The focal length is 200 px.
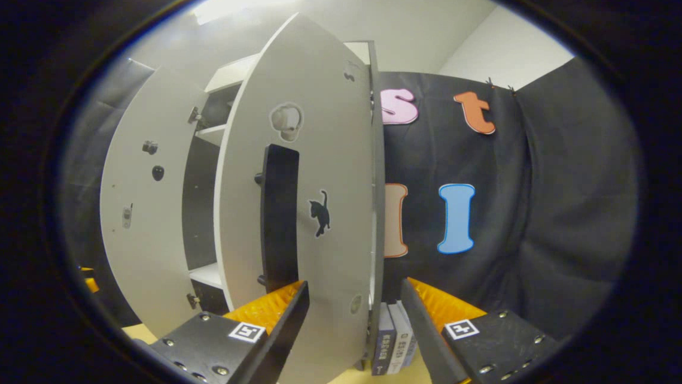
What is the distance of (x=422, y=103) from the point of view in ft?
2.38

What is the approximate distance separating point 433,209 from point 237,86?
33.21 inches

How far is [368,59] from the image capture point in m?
0.37

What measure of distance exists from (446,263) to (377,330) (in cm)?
50.0

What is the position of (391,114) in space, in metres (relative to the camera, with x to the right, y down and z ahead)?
(0.211, -0.380, 0.744)

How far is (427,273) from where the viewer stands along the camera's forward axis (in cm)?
66.5

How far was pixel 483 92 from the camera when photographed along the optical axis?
2.176ft

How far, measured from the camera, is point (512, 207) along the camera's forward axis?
0.59 meters

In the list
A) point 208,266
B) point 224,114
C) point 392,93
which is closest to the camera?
point 208,266

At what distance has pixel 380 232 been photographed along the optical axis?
322 mm

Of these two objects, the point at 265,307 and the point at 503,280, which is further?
the point at 503,280

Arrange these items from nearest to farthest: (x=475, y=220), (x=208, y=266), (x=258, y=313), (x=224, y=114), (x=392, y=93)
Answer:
1. (x=258, y=313)
2. (x=208, y=266)
3. (x=224, y=114)
4. (x=475, y=220)
5. (x=392, y=93)

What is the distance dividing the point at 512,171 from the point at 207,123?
1203mm

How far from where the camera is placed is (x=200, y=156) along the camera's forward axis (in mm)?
462

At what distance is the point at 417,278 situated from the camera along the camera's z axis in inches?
26.53

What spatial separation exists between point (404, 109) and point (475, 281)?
36.74 inches

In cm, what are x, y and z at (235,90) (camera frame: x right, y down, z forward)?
(-33.3, -36.2, 44.8)

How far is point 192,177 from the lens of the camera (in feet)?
1.42

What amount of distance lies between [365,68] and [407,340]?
736mm

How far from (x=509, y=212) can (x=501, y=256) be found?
0.768 feet

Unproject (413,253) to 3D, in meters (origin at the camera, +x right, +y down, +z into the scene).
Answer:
(0.287, 0.274, 0.685)

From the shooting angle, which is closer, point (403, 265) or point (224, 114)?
point (224, 114)

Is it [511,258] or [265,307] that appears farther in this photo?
[511,258]
